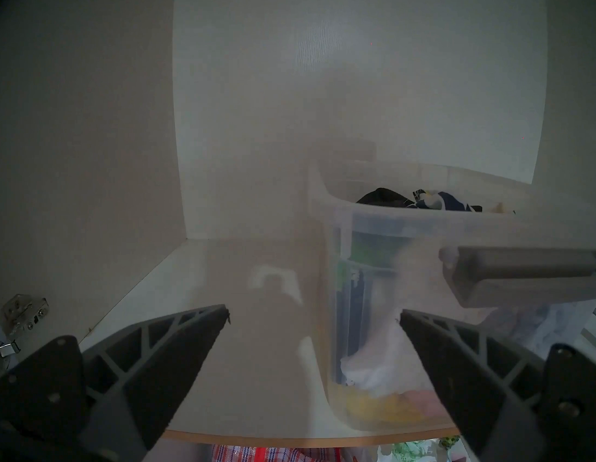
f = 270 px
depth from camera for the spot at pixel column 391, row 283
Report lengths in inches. 6 inches
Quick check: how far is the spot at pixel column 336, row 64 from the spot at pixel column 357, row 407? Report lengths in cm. 64 centimetres
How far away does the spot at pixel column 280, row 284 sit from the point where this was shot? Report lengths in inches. 20 inches
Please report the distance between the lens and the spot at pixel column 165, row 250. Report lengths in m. 0.61 metres
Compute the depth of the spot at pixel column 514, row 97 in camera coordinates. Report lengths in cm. 57 centimetres
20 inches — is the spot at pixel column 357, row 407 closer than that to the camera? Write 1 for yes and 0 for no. 1
